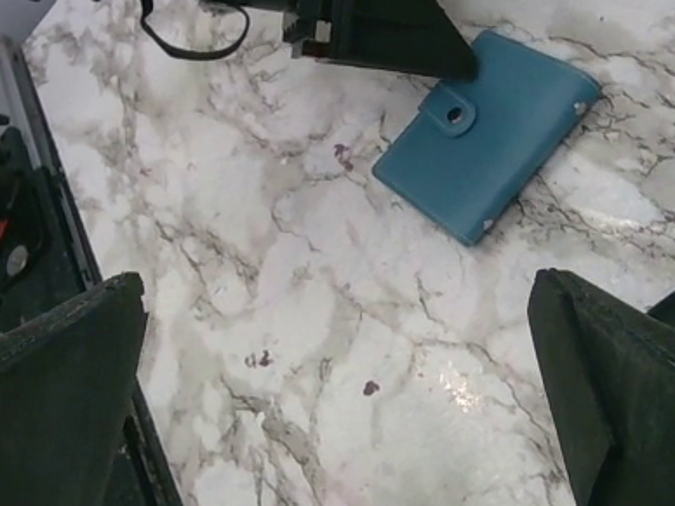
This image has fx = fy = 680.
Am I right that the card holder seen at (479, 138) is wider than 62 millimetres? yep
